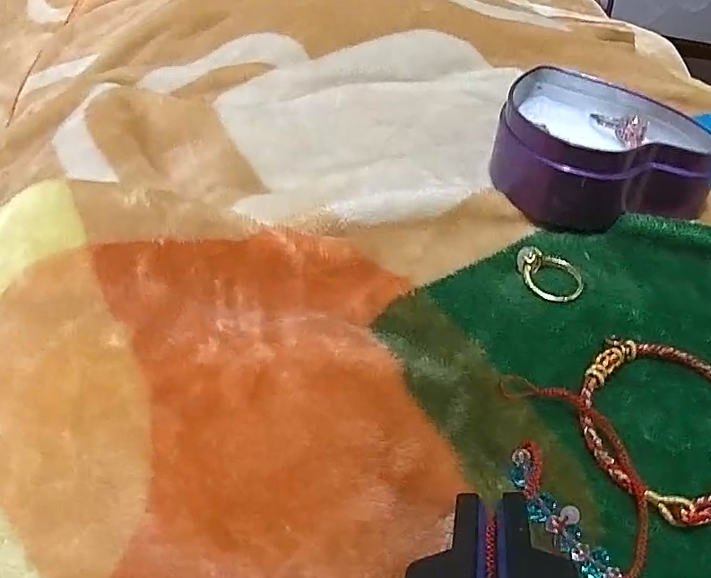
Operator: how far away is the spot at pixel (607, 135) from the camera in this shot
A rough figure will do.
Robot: Approx. 22 cm
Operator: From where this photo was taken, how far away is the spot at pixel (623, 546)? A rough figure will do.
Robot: Approx. 11 cm
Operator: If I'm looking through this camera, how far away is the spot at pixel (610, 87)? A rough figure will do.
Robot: Approx. 24 cm
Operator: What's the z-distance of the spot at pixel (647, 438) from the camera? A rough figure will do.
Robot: Approx. 13 cm
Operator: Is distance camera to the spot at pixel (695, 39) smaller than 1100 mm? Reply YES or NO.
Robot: NO
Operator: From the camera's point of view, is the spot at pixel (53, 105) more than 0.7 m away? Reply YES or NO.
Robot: NO
